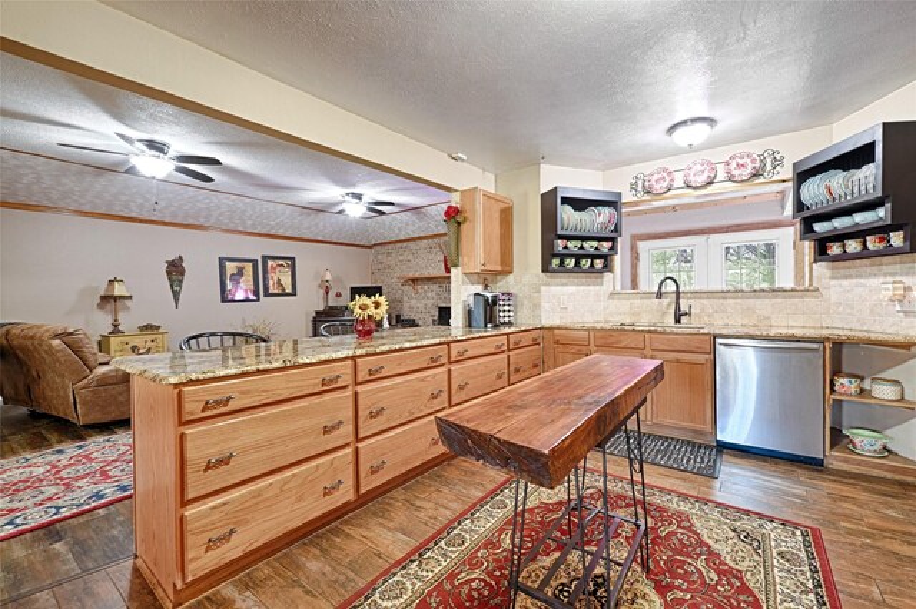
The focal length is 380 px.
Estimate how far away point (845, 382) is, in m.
2.678
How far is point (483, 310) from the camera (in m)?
3.742
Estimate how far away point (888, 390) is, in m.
2.564
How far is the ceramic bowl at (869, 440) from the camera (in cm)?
258.2
